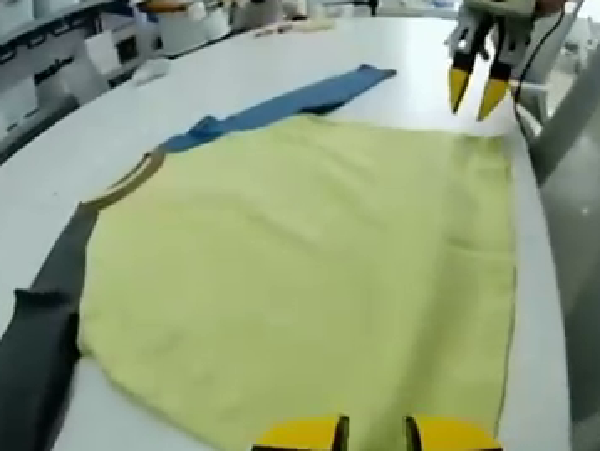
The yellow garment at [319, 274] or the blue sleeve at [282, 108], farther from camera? the blue sleeve
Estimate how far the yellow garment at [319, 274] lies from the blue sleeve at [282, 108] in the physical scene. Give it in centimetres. 34.6 cm
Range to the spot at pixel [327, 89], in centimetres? 56.0 cm
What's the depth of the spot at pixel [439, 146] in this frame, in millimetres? 352 mm
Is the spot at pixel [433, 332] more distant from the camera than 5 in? yes
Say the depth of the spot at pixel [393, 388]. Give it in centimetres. 15.7 cm
